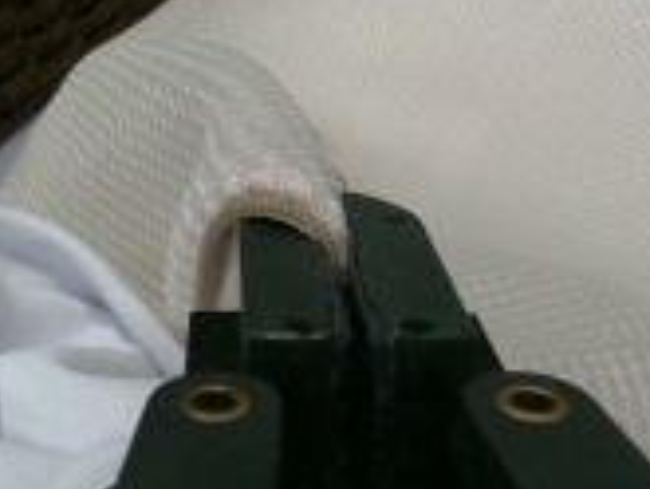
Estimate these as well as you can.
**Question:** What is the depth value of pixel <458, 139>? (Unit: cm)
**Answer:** That's 28.0 cm.

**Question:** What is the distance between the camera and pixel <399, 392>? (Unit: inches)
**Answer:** Close to 3.1 in.

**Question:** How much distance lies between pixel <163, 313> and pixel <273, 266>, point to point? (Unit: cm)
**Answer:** Roughly 4.3 cm in a straight line.

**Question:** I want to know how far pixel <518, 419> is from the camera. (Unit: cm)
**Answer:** Around 7.0 cm.

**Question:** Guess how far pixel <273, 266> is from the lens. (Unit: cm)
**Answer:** Roughly 9.1 cm.

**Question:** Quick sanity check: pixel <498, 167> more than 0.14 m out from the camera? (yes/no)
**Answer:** Yes.

